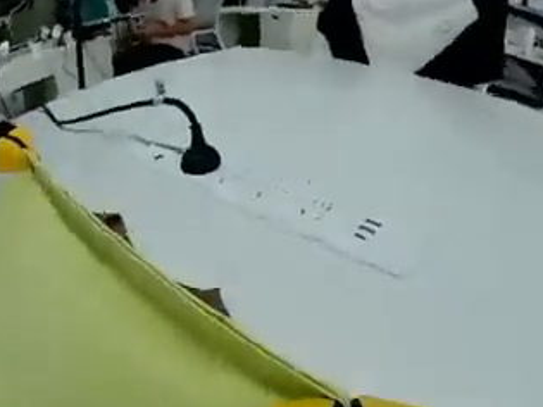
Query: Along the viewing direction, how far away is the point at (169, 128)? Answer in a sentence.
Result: Looking through the camera, the point at (169, 128) is about 43.2 cm away.
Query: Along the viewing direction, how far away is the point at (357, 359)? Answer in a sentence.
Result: Looking through the camera, the point at (357, 359) is about 15.8 cm away.
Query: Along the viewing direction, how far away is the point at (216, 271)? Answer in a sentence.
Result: Looking through the camera, the point at (216, 271) is about 21.6 cm away.
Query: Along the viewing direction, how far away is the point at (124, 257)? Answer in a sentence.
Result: Looking through the camera, the point at (124, 257) is about 18.5 cm away.
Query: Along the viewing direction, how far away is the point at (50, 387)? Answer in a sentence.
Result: Looking through the camera, the point at (50, 387) is about 13.2 cm away.
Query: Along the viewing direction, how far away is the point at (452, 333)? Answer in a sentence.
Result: Looking through the camera, the point at (452, 333) is about 16.4 cm away.
